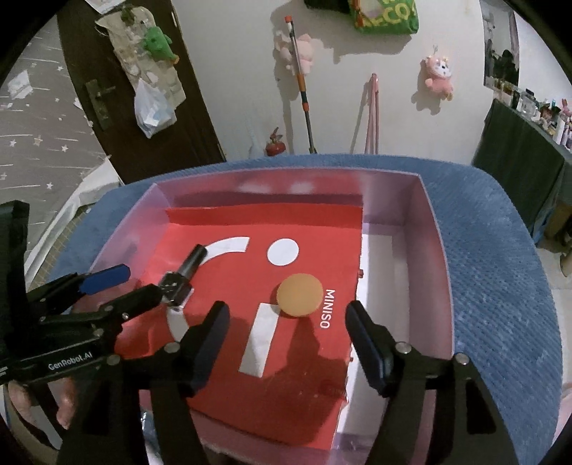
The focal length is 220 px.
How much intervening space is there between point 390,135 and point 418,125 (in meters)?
0.199

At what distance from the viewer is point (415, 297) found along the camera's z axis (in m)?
0.153

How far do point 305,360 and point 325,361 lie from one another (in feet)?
0.051

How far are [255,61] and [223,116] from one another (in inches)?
18.03

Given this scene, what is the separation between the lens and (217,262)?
23.2 cm

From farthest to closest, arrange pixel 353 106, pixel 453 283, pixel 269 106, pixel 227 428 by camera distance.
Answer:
1. pixel 269 106
2. pixel 353 106
3. pixel 453 283
4. pixel 227 428

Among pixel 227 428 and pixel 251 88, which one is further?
pixel 251 88

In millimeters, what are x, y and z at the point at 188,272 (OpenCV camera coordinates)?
(-101, 25, 210)

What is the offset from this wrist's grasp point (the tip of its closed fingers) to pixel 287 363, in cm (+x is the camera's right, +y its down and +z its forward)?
(0.0, 5.3, 2.5)

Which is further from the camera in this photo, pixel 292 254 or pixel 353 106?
pixel 353 106

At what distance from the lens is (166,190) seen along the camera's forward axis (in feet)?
0.842

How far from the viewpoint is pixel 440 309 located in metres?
0.103

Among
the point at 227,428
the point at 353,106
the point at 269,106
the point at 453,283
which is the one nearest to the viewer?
the point at 227,428

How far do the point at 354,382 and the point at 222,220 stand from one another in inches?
8.69

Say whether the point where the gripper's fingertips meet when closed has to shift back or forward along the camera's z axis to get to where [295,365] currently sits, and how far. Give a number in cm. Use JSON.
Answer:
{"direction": "forward", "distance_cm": 2.3}

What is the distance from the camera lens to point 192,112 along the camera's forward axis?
3.537ft

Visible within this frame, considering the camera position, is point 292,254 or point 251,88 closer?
point 292,254

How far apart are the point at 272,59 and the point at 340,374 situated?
1.361m

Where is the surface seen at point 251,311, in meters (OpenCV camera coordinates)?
(-0.031, 0.057, 0.190)

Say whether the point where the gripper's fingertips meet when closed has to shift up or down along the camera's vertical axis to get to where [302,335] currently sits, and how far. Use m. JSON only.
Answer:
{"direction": "down", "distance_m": 0.034}

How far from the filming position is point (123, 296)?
123mm

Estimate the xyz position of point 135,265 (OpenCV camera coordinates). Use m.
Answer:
(-0.193, 0.022, 0.231)

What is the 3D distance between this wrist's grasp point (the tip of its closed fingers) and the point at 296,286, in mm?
48

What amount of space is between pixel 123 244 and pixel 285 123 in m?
1.285

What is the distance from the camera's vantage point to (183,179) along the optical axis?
0.774 ft

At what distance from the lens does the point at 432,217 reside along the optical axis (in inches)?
5.22

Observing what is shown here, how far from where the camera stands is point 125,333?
0.626ft
